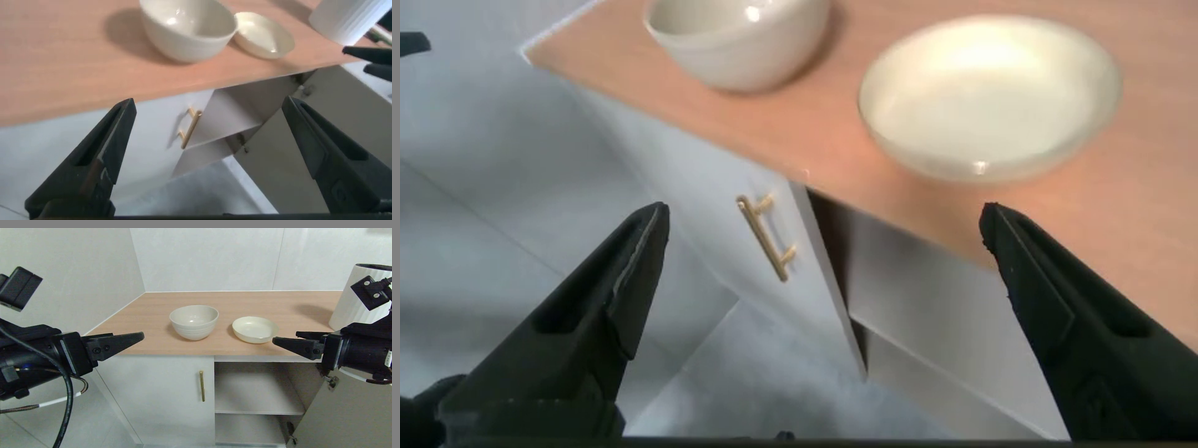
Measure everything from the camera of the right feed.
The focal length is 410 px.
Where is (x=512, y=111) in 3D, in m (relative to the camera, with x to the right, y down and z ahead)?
(-0.405, -0.159, 0.576)

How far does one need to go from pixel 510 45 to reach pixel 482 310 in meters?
0.416

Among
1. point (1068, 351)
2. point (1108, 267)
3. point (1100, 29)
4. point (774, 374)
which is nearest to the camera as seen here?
point (1068, 351)

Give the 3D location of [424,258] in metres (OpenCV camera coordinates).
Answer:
(-0.528, 0.050, 0.573)

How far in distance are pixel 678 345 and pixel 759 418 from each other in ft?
0.878

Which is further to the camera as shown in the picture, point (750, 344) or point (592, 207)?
point (750, 344)

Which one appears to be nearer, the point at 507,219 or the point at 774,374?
the point at 507,219

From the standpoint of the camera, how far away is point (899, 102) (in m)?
0.287

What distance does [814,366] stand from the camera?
3.216 feet

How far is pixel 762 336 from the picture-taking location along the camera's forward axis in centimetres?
105.6

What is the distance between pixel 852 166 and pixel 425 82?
559 mm

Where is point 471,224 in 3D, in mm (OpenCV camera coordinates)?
(-483, 3, 598)

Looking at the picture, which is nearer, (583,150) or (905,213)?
(905,213)

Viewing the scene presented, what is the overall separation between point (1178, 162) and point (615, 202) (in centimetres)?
75.6

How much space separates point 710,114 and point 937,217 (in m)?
0.222

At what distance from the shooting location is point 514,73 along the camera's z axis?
1.833ft

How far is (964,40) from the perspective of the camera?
0.292 metres

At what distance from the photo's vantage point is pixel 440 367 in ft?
2.118

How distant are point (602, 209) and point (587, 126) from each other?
0.505 feet

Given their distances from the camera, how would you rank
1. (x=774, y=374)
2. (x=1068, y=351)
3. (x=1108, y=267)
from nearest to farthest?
(x=1068, y=351) < (x=1108, y=267) < (x=774, y=374)

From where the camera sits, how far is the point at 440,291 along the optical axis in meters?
0.604

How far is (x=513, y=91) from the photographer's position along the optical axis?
567 mm

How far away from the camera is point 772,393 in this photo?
971 millimetres
